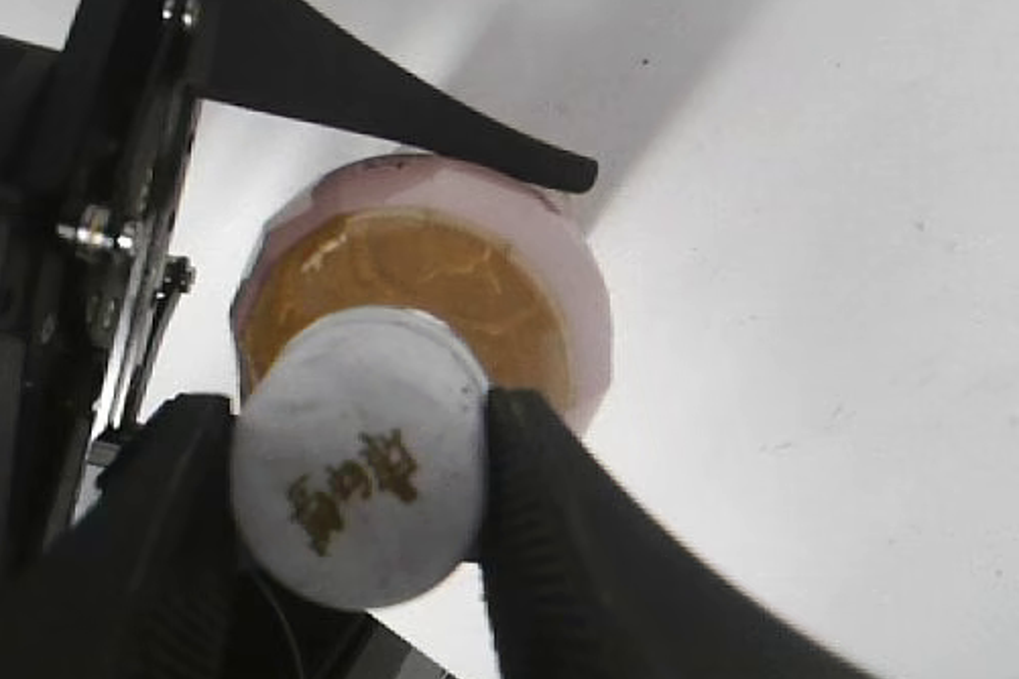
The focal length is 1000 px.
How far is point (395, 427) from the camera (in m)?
0.11
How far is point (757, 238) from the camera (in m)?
0.31
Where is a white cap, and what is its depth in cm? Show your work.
Position in the image: (363, 460)
Opposite edges: (352, 611), (364, 306)
Span in pixels = sqrt((364 - 352)^2 + (611 - 306)^2) = 305 px
True span: about 3.4 cm
Distance from the camera = focal length * true span / span in pixels = 1000 * 3.4 / 305 = 11.1 cm
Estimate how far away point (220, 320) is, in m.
0.35
